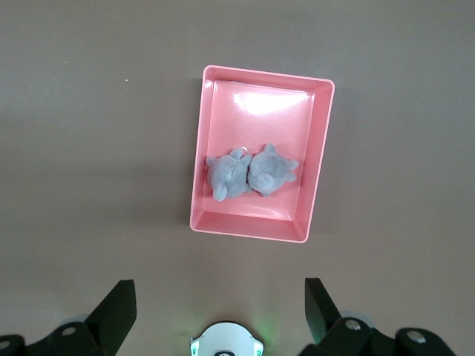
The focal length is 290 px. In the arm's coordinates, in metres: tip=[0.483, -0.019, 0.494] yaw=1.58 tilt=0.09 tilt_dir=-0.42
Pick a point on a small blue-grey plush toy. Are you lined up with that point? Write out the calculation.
Small blue-grey plush toy: pixel (269, 170)
Spot straight below the gripper: (239, 166)
Error right in the picture ≈ 0.062 m
Error up in the picture ≈ -0.009 m
Picture right, in the arm's axes = (cos(yaw), sin(yaw)) = (cos(1.58), sin(1.58)) = (-0.009, 1.000)
Picture up, in the arm's axes = (-sin(yaw), cos(yaw)) = (-1.000, -0.009)
Move = error right * picture right + error up * picture up = 0.062 * (-0.009, 1.000) + (-0.009) * (-1.000, -0.009) = (0.008, 0.062) m
Goal = tip + move = (0.483, -0.019) + (0.008, 0.062) = (0.491, 0.043) m
Distance to move = sqrt(0.008^2 + 0.062^2) = 0.063 m
Lined up (within 0.02 m)? 0.063 >= 0.02, so no
